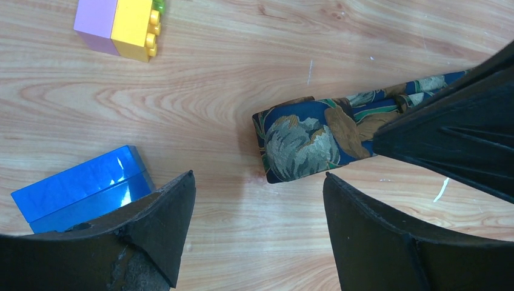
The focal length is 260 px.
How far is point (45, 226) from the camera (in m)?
0.146
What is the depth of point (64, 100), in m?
0.177
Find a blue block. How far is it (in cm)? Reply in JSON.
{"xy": [72, 185], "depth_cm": 15.1}
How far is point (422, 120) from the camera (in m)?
0.129
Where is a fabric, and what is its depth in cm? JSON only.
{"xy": [314, 133], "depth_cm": 17.6}
